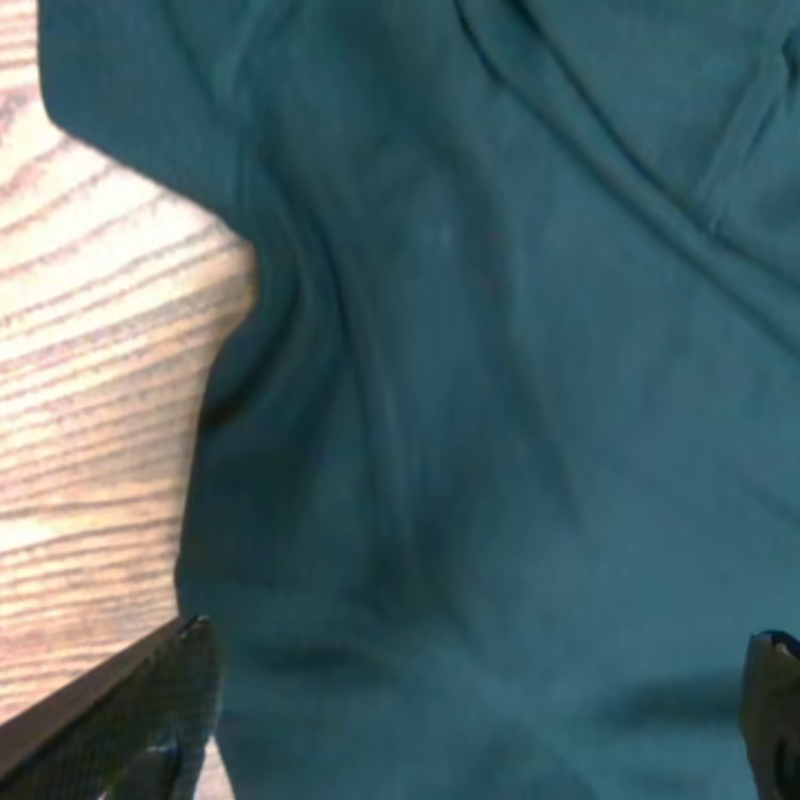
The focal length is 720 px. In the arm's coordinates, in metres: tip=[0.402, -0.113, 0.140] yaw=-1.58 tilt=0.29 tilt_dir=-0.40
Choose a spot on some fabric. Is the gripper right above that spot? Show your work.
Fabric: pixel (605, 432)
Going straight down, the gripper lands at: (433, 422)
Gap right in the picture ≈ 0.059 m
Gap up in the picture ≈ -0.004 m
Picture right, in the arm's axes = (cos(yaw), sin(yaw)) = (cos(-1.58), sin(-1.58)) = (-0.009, -1.000)
Picture up, in the arm's axes = (-sin(yaw), cos(yaw)) = (1.000, -0.009)
Move = gap right × picture right + gap up × picture up = 0.059 × (-0.009, -1.000) + (-0.004) × (1.000, -0.009) = (-0.005, -0.059) m
Goal = tip + move = (0.402, -0.113) + (-0.005, -0.059) = (0.397, -0.172) m
Length of the move = √((-0.005)² + (-0.059)²) = 0.059 m
Lined up (within 0.02 m)? 0.059 ≥ 0.02, so no
